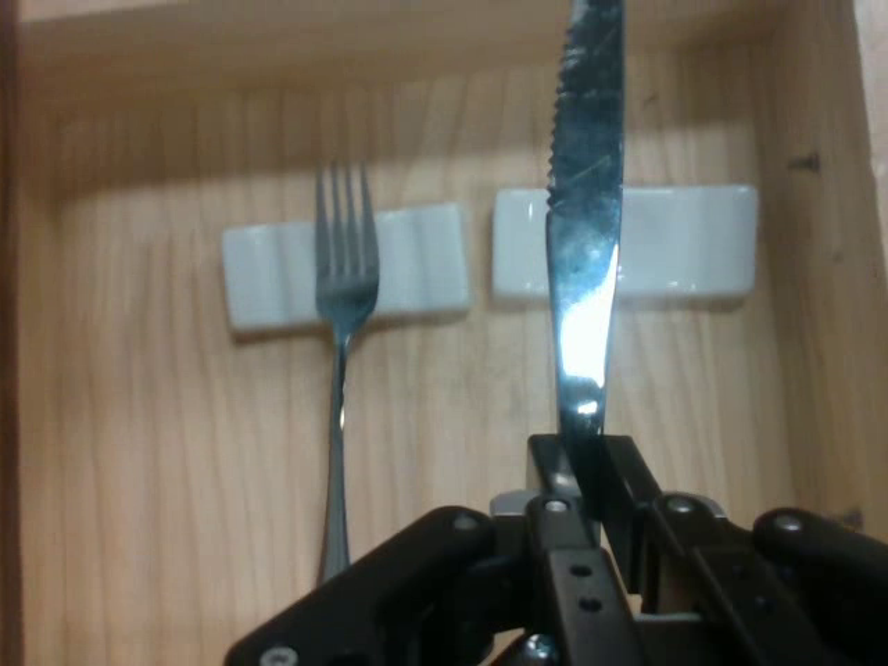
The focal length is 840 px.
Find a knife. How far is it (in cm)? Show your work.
Pixel: (586, 236)
Opposite edges: (547, 216), (620, 220)
Span in the image = sqrt((620 - 547)^2 + (220 - 216)^2) = 73 px
Physical span ≈ 1.5 cm
Distance from the camera = focal length * physical span / span in the image = 840 * 1.5 / 73 = 17.3 cm
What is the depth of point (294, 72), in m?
0.390
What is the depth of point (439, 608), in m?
0.127
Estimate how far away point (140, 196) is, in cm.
39.9
